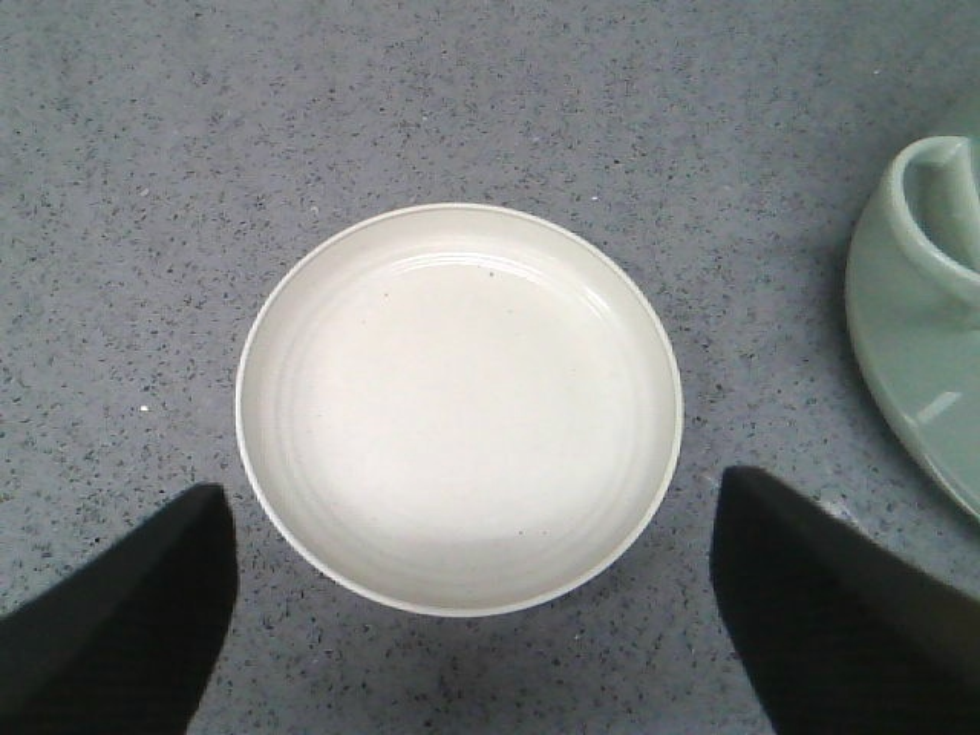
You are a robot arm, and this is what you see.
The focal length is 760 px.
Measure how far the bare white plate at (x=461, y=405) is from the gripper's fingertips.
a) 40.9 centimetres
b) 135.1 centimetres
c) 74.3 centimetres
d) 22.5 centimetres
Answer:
d) 22.5 centimetres
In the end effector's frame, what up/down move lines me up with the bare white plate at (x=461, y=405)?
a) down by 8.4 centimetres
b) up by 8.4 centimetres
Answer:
a) down by 8.4 centimetres
